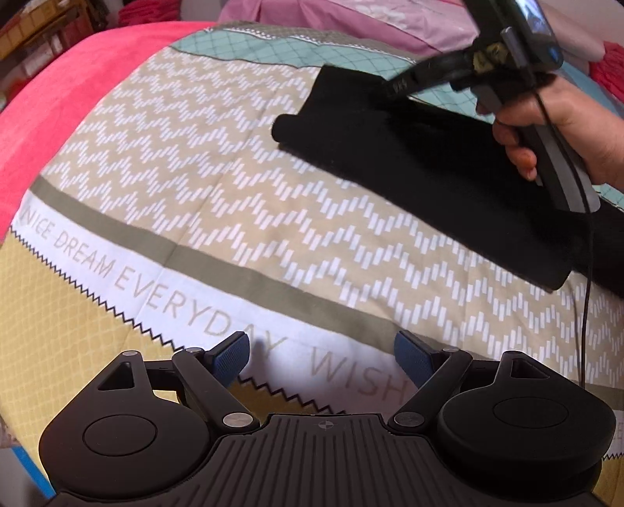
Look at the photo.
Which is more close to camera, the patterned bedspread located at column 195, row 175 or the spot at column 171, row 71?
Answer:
the patterned bedspread located at column 195, row 175
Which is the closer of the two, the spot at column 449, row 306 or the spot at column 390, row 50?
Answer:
the spot at column 449, row 306
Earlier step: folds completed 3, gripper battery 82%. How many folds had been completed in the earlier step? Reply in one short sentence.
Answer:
3 folds had been completed.
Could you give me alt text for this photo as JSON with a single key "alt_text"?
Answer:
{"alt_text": "A hand holding a dark grey and black device over black fabric on a patterned bedspread, with black gripper jaws in the foreground."}
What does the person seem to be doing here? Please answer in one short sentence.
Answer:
Someone seems to be handling or folding a piece of black fabric on a bed with a hand-held gripper.
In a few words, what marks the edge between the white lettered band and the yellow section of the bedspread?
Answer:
A dark zigzag line
